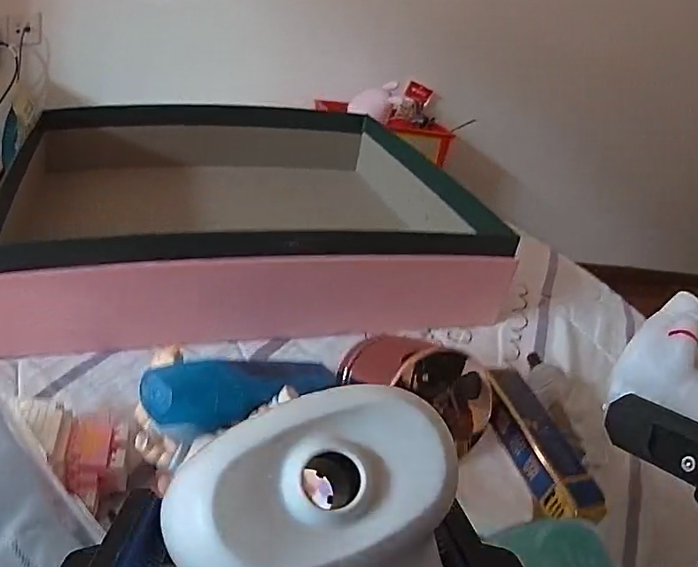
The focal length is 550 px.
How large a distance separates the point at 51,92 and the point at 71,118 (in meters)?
1.007

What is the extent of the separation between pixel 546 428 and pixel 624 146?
201.7cm

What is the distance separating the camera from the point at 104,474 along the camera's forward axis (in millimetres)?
162

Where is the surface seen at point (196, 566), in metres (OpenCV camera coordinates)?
(-0.023, 0.043, 0.072)

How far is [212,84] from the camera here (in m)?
1.307

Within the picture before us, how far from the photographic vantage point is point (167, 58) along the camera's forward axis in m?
1.233

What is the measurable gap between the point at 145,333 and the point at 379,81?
136.5cm

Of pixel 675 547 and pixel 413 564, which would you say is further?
pixel 675 547

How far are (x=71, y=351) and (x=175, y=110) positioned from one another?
245 millimetres

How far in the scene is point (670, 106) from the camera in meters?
1.836

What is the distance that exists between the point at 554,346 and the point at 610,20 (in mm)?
1760

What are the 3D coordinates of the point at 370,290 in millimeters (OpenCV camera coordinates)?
(11, 3, 271)

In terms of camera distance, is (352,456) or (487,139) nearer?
(352,456)

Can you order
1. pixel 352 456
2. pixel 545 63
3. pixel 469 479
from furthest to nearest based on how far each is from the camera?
pixel 545 63 > pixel 469 479 > pixel 352 456

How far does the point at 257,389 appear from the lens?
0.186 m

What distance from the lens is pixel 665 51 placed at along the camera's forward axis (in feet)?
5.556

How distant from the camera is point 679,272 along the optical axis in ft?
7.855

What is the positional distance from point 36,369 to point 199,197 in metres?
0.202

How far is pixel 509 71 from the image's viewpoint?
156.4 cm

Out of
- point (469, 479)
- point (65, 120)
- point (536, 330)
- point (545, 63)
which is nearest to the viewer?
point (469, 479)

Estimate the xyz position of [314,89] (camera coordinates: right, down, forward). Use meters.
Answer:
(-0.083, -0.526, 1.408)

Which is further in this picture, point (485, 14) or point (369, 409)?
point (485, 14)

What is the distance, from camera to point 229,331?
25.5cm
